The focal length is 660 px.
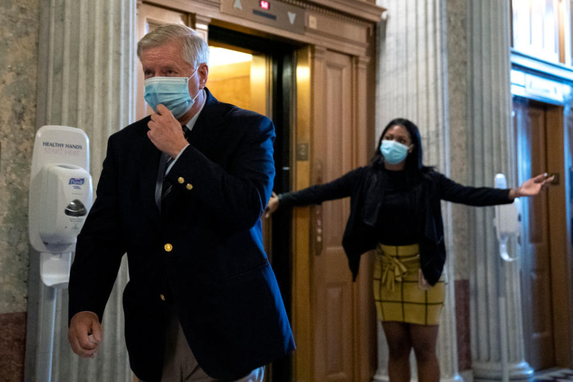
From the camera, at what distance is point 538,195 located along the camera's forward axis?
5922 mm

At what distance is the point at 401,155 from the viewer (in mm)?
3742

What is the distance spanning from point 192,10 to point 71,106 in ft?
3.73

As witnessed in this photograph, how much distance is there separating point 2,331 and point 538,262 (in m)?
4.63

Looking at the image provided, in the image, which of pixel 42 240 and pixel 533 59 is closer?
pixel 42 240

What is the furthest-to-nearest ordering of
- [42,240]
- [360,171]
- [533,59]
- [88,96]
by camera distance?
[533,59]
[360,171]
[88,96]
[42,240]

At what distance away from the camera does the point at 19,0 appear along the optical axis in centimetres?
281

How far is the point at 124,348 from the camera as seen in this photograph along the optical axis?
2854 millimetres

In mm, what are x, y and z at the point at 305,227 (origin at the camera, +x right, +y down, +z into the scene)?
(126, 235, 4281)

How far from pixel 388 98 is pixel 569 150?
2.27 meters

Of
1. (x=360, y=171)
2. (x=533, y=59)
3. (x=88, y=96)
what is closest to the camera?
(x=88, y=96)

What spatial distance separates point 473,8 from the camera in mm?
5156

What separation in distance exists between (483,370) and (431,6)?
2.71 meters

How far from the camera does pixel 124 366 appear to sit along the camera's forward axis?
2.85 meters

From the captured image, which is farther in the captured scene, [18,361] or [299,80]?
[299,80]

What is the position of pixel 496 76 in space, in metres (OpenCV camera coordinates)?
(1.63, -0.89, 5.10)

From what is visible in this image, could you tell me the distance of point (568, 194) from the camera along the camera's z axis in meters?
5.96

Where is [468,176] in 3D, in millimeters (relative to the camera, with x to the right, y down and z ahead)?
(1396, -108, 5055)

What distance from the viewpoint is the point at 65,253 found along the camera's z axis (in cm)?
243

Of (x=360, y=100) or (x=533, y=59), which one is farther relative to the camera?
(x=533, y=59)

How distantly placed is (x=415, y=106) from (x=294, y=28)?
3.59 ft

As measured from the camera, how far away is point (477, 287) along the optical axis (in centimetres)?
498

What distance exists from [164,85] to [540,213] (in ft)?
16.4
